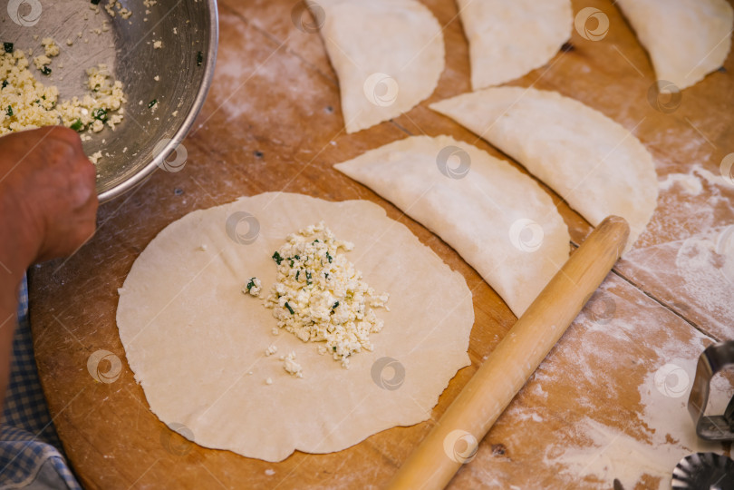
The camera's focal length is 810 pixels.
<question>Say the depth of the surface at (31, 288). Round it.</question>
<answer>The image puts the surface at (31, 288) at a depth of 57 centimeters.</answer>
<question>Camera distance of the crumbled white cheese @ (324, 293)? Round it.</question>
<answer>In this image, the depth of the crumbled white cheese @ (324, 293) is roughly 55 centimeters.</answer>
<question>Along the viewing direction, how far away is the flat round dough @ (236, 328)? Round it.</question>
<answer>Seen from the camera, the flat round dough @ (236, 328) lies at a depth of 56 centimeters.</answer>
